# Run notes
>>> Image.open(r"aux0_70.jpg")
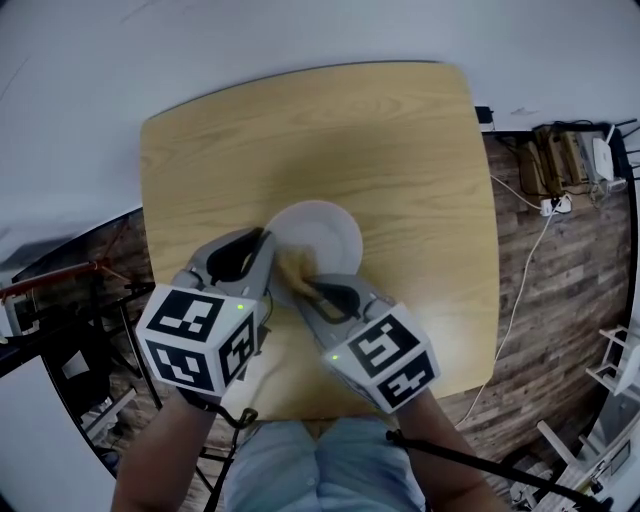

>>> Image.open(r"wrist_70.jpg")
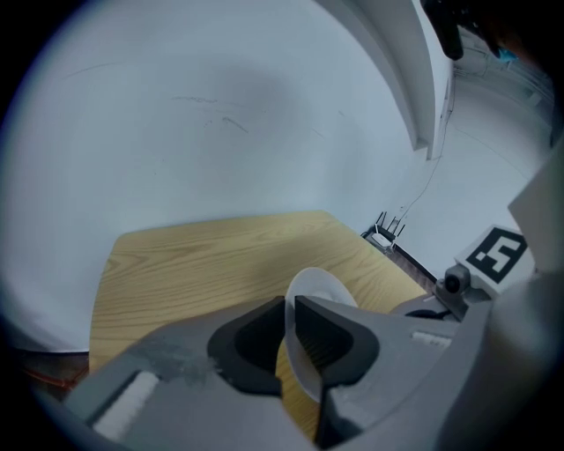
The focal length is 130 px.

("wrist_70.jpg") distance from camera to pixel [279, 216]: 35.9 cm.
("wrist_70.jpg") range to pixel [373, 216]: 99.3 cm.
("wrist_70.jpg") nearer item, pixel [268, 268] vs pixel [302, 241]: Pixel [268, 268].
